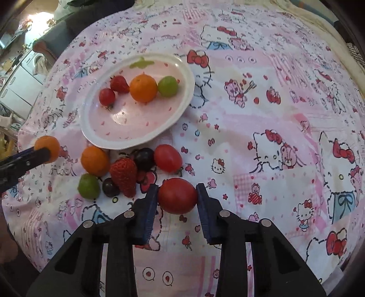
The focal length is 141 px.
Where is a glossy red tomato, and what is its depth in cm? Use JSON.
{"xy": [177, 195], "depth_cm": 10.6}
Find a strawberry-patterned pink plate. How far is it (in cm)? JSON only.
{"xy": [95, 135], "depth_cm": 18.6}
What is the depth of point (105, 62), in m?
0.247
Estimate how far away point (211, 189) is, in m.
0.144
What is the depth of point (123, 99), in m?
0.223
